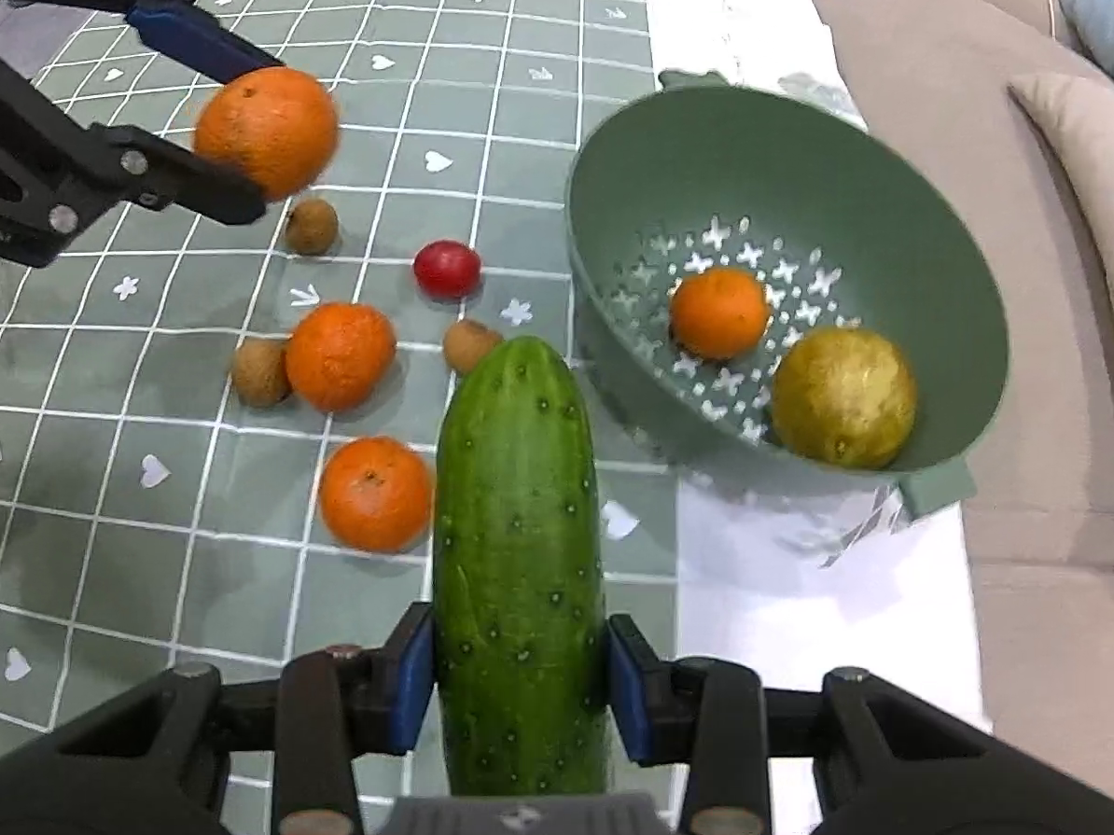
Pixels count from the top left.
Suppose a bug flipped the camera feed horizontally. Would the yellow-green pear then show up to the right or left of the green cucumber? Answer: Left
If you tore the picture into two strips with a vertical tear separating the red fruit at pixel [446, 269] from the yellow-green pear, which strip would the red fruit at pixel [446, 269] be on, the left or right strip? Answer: Left
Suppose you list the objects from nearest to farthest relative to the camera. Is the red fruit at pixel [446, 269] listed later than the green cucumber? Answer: Yes
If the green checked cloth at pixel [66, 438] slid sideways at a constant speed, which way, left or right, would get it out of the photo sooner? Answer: Left
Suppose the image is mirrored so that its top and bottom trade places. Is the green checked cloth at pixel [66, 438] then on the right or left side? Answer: Left
